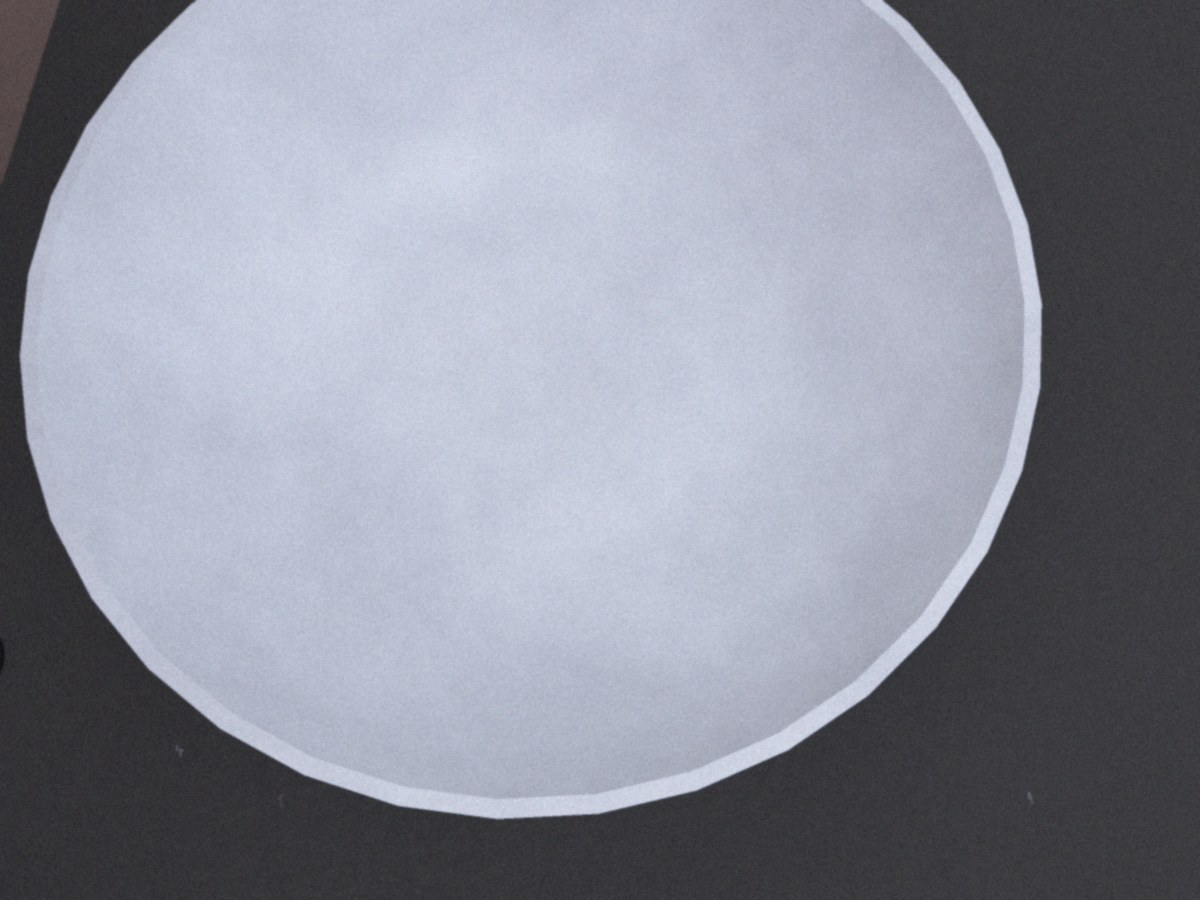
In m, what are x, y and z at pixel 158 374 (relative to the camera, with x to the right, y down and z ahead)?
(-0.088, -0.015, 0.245)

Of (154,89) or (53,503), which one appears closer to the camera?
(53,503)

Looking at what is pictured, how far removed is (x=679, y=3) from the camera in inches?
10.39

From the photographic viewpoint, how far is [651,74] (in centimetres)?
27.2

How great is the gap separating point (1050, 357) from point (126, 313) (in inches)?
7.64

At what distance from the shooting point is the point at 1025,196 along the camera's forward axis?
28.1cm

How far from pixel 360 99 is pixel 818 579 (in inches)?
5.63

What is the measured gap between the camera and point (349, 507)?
25.6cm

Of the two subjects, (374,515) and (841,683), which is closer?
(841,683)

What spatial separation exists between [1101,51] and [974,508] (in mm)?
141

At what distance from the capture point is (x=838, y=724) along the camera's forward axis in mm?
246

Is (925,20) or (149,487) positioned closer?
(149,487)

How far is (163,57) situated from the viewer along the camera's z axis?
0.243 metres

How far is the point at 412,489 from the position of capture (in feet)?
0.845

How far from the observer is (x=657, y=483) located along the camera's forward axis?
257 mm

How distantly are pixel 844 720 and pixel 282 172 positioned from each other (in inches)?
6.49

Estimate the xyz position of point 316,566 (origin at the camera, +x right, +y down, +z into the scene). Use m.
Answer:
(-0.056, 0.023, 0.244)
